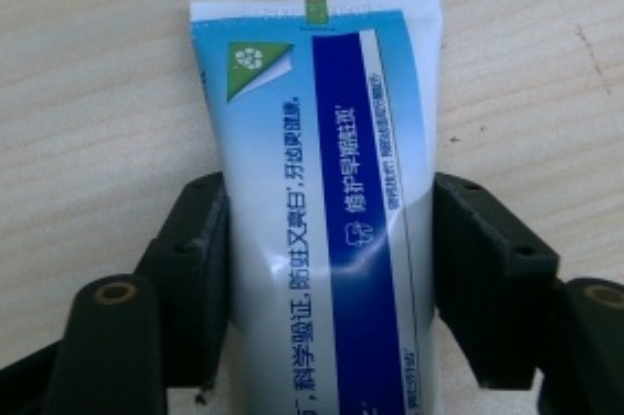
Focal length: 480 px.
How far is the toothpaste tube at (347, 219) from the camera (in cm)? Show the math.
True span ≈ 3.6 cm
Edges: (232, 219), (431, 219)
Span in the image = 431 - 232 = 199 px
Distance = focal length · true span / span in the image = 480 · 3.6 / 199 = 8.7 cm
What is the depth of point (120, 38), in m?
0.120
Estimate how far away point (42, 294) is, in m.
0.109
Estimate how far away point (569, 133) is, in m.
0.115
